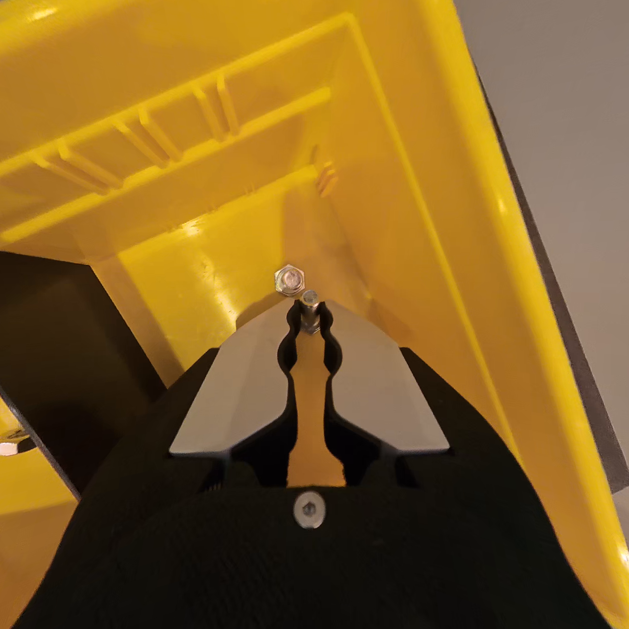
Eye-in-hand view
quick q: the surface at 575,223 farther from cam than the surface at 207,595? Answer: Yes
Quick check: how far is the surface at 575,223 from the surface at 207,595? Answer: 0.251 m
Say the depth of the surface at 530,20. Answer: 0.160 m
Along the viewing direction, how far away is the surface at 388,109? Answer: 0.080 m
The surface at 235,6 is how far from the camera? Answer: 0.062 m
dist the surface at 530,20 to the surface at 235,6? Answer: 0.198 m
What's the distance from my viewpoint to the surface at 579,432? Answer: 0.074 m
